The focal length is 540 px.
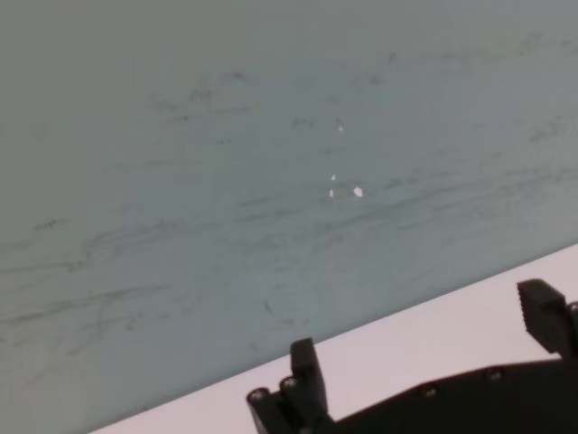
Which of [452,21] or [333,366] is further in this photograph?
[452,21]

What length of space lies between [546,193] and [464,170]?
4.42 inches

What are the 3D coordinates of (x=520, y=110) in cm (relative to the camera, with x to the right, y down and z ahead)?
(22.4, -11.6, 54.5)

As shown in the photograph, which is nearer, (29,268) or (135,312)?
(29,268)

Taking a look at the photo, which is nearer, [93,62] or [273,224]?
[93,62]

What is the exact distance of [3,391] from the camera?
1.292 ft

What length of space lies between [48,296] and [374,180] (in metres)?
0.28

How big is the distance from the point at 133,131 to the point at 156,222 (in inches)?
2.77

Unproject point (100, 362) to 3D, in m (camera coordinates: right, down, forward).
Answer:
(-0.149, 0.103, 0.418)

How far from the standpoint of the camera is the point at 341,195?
0.48m

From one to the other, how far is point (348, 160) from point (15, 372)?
1.011 ft

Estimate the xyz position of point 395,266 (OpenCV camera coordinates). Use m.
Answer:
(0.094, 0.037, 0.514)

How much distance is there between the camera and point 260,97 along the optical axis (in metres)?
0.44

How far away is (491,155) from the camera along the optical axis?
1.771ft

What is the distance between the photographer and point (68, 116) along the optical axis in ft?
1.26

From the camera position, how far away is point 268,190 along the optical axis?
452mm

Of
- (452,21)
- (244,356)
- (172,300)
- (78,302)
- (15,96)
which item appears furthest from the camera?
(452,21)

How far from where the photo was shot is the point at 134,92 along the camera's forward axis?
1.311 ft

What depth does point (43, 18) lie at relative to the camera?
14.51 inches

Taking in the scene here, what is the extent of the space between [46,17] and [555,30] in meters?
0.47

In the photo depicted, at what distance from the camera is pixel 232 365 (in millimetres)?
462

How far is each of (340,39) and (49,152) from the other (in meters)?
0.25

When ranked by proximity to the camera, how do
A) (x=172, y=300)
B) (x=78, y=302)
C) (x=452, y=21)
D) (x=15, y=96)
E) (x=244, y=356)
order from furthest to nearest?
(x=452, y=21) → (x=244, y=356) → (x=172, y=300) → (x=78, y=302) → (x=15, y=96)
